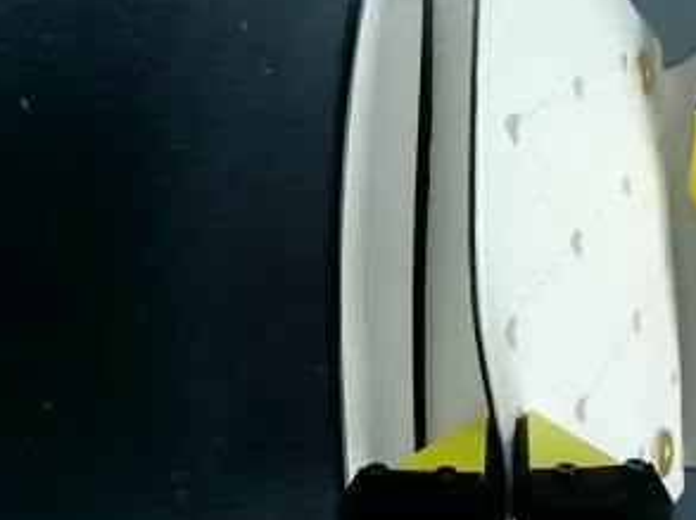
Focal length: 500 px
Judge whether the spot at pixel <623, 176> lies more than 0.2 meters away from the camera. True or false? False.
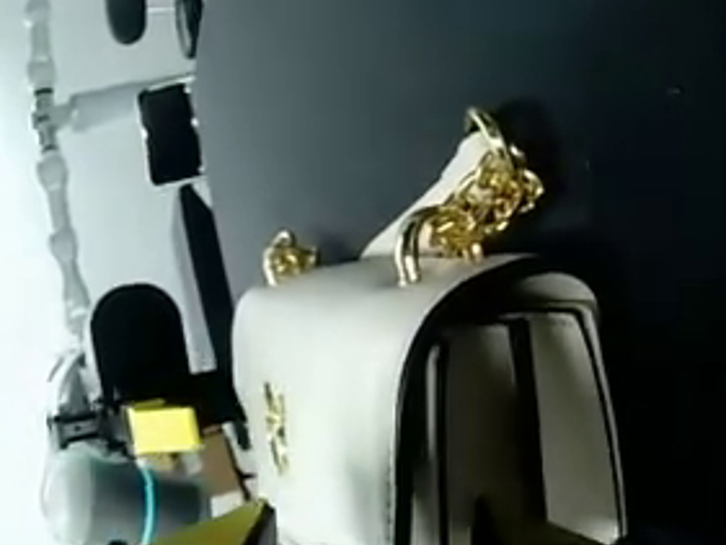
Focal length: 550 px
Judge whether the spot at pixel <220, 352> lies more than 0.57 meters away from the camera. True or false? True.
